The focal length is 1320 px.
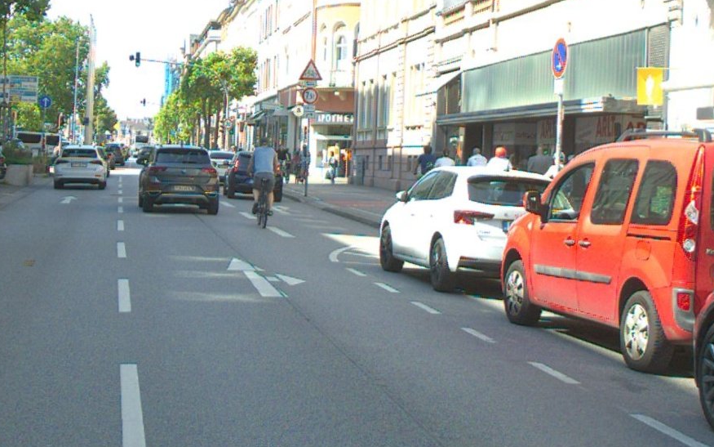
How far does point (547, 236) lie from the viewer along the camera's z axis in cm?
1254

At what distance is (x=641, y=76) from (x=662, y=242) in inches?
666

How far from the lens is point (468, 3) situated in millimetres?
43765

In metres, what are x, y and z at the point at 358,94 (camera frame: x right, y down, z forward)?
(0.08, -5.94, 63.80)

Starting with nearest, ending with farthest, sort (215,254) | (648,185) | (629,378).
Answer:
(629,378), (648,185), (215,254)

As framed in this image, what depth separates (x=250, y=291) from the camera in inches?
559

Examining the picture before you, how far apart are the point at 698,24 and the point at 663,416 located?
19.4 metres

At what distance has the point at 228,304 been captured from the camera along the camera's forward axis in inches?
511

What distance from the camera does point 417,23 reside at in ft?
170

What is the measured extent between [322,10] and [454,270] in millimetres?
63870

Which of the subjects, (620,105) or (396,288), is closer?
(396,288)

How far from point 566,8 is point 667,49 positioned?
7.02 metres

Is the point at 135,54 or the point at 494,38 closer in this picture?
the point at 494,38

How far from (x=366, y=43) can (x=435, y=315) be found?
164 ft

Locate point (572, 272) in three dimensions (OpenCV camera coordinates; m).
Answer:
(1.89, 0.41, 11.87)

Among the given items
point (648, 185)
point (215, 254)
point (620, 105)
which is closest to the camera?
point (648, 185)

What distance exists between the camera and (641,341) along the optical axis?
10583mm

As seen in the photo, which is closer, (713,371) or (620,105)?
(713,371)

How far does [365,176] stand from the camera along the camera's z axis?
200ft

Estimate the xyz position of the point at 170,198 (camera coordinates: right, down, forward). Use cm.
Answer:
(-425, -55, 2991)

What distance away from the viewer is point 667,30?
27856 mm

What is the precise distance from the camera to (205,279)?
1525cm

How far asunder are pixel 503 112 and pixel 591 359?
25325mm
